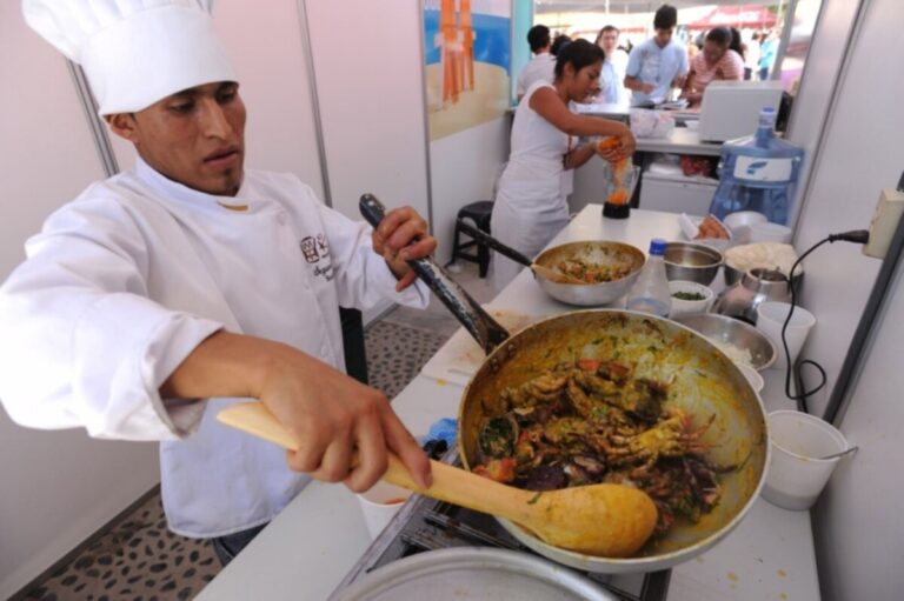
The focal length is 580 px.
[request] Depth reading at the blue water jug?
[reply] 1.96 m, roughly.
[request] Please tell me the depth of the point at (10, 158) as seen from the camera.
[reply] Around 1.48 m.
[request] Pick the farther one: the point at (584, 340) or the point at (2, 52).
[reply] The point at (2, 52).
